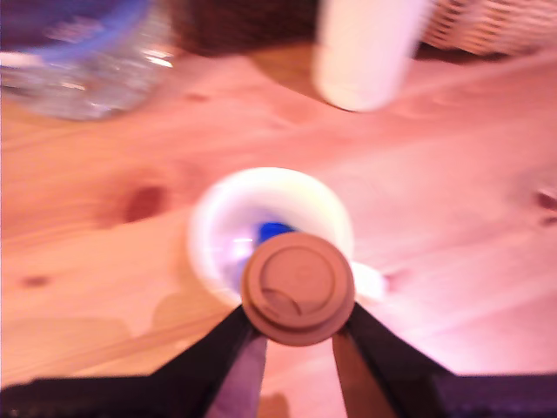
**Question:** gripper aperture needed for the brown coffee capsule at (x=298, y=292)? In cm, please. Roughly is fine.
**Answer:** around 3 cm

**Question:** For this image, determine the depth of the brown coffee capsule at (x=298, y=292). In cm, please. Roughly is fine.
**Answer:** around 9 cm

